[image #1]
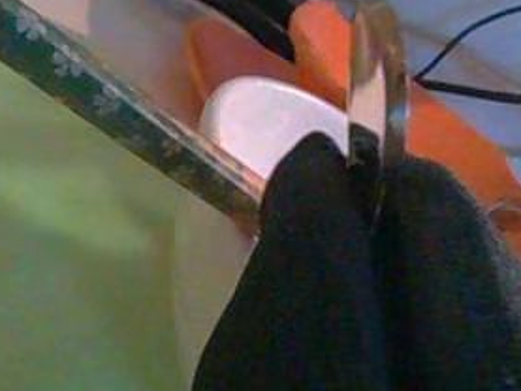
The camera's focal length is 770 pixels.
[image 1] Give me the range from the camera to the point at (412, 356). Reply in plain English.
Maybe 0.066 meters.
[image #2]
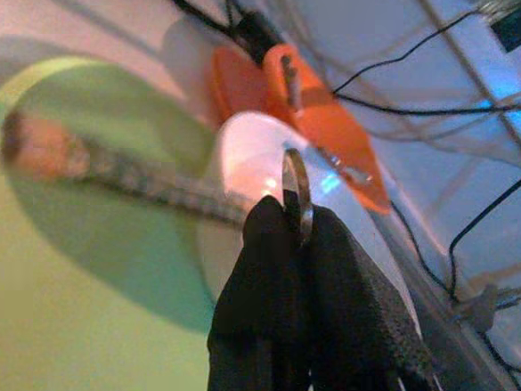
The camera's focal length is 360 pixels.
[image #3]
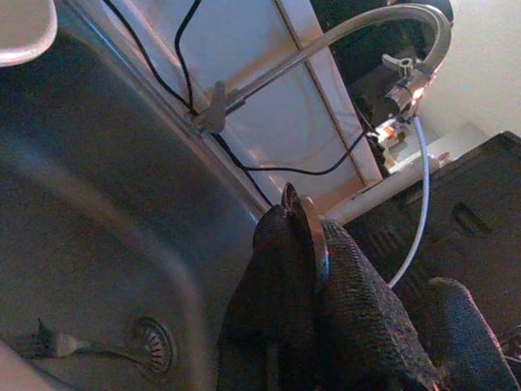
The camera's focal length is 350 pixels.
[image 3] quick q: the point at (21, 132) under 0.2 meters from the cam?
No
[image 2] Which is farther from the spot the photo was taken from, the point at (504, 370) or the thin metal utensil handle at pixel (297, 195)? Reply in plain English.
The point at (504, 370) is deeper.
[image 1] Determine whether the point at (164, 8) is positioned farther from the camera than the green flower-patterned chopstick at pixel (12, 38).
Yes
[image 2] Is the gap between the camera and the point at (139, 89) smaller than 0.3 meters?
Yes
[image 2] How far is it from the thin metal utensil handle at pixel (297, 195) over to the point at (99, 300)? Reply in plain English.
Looks like 0.114 meters.
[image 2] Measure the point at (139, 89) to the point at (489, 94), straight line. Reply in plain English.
It's about 0.436 meters.
